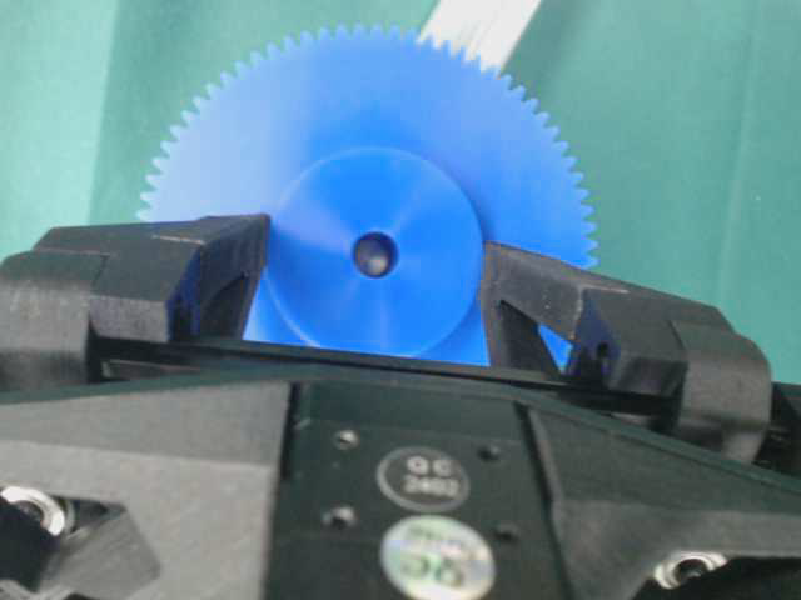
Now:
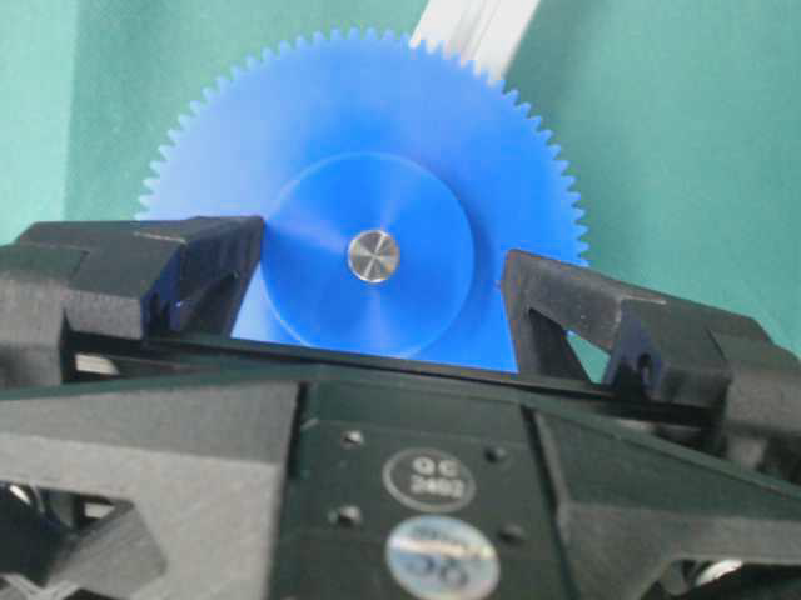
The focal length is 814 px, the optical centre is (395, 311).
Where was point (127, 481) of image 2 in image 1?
moved
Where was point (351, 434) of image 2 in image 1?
moved
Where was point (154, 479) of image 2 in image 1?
moved
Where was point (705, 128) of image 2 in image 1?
[630, 169]
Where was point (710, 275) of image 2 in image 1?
hidden
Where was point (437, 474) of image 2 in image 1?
moved
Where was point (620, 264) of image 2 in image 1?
hidden
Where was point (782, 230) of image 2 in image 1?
[687, 260]
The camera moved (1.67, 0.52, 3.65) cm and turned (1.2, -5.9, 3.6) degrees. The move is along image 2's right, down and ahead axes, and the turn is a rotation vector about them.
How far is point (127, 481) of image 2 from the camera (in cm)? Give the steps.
Match in image 1: it moved, so can't triangulate
Depth by eye ≈ 8.5 cm
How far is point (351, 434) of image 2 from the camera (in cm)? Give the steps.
Match in image 1: it moved, so can't triangulate
Depth by eye ≈ 8.7 cm
